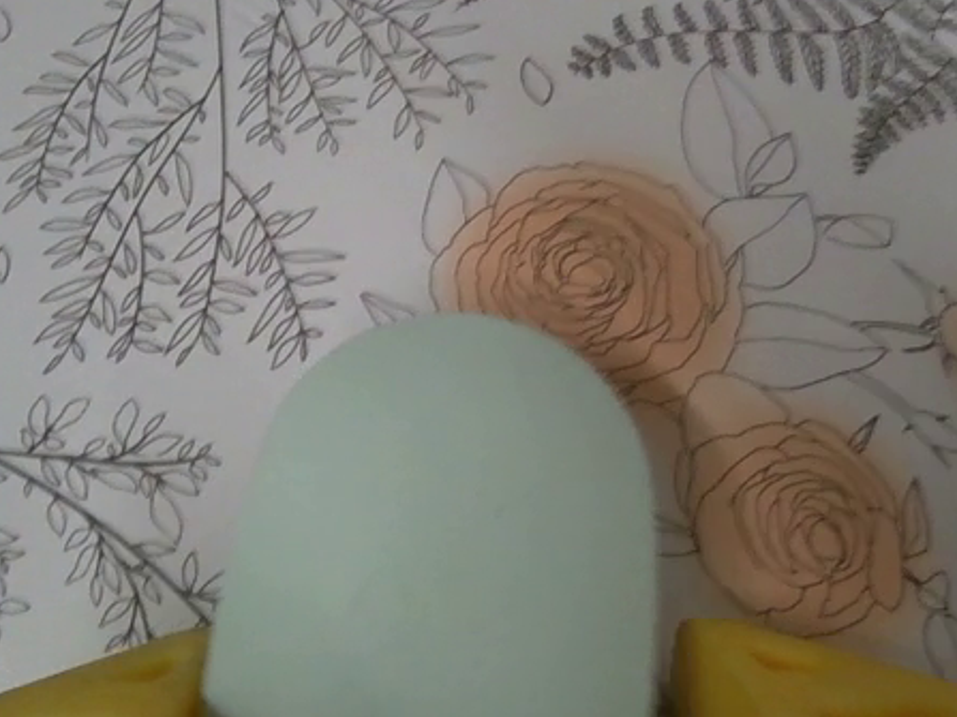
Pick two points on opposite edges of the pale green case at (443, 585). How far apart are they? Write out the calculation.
Actual span ≈ 4.1 cm
Endpoints: (225, 585), (658, 585)
Span in the image = 658 − 225 = 433 px
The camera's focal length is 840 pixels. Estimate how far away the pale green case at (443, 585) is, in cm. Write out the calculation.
Depth = focal length × actual span / span in the image = 840 × 4.1 / 433 = 8.0 cm
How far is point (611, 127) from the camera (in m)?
0.13
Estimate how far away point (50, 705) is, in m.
0.07
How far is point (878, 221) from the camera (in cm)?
12.0
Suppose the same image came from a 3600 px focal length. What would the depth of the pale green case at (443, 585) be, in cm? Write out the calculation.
Depth = focal length × actual span / span in the image = 3600 × 4.1 / 433 = 34.1 cm
